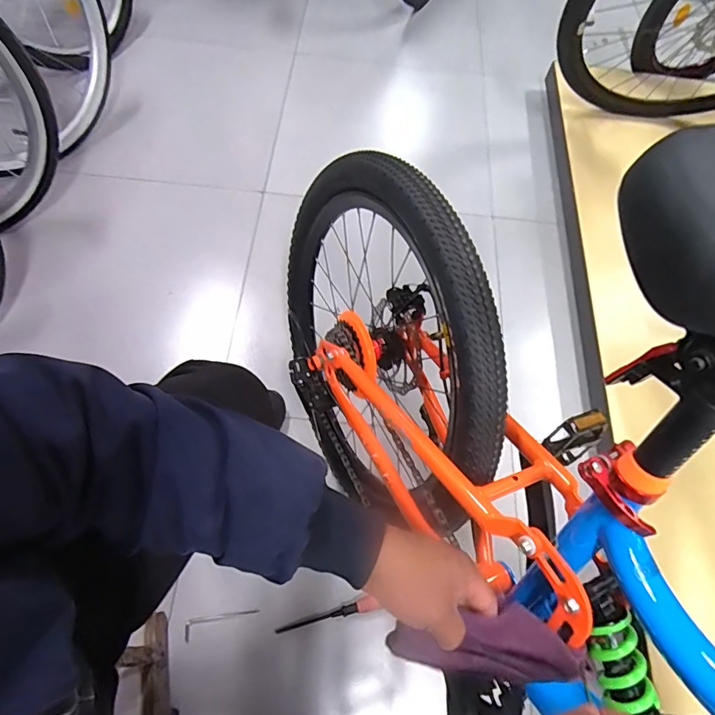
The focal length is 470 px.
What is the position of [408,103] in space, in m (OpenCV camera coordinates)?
(0.143, -0.711, 1.316)

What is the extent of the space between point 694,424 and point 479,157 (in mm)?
1079

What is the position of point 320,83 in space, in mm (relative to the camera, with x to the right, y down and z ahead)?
(-101, -743, 1276)

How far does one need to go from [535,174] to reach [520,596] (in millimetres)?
1046

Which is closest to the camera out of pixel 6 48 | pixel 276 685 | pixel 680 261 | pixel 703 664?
pixel 680 261

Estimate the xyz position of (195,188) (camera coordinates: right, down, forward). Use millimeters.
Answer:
(-422, -440, 1226)

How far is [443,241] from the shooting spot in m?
0.462

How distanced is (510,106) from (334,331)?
957mm

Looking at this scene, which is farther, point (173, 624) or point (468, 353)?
point (173, 624)

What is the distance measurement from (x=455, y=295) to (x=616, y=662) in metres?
0.348

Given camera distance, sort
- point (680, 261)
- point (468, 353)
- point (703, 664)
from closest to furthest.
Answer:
point (680, 261)
point (703, 664)
point (468, 353)

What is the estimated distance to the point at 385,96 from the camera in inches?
52.70

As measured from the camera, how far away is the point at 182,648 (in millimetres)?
746

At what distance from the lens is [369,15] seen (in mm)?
1289

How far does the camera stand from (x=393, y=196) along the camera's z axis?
19.85 inches

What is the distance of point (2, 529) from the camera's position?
282 millimetres

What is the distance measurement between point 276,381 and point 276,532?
2.156ft

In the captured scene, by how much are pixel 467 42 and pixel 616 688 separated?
1.436 meters

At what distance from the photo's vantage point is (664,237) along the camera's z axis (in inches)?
9.87

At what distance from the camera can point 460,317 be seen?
0.456 meters

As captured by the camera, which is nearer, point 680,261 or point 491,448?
point 680,261

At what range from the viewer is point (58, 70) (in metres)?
1.254

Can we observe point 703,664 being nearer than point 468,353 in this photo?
Yes
